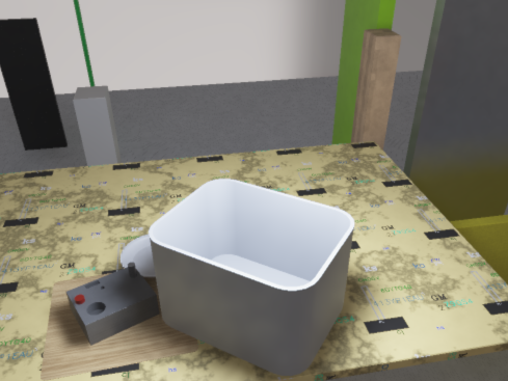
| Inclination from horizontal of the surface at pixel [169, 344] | 0° |
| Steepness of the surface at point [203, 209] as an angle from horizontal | 90° |
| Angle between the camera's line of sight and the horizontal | 31° |
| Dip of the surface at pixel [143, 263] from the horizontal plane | 0° |
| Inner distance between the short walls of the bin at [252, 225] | 38.7 cm |
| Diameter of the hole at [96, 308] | 4.4 cm |
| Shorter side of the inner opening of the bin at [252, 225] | 30.1 cm |
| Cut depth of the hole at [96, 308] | 2.4 cm |
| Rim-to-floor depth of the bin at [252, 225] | 24.5 cm |
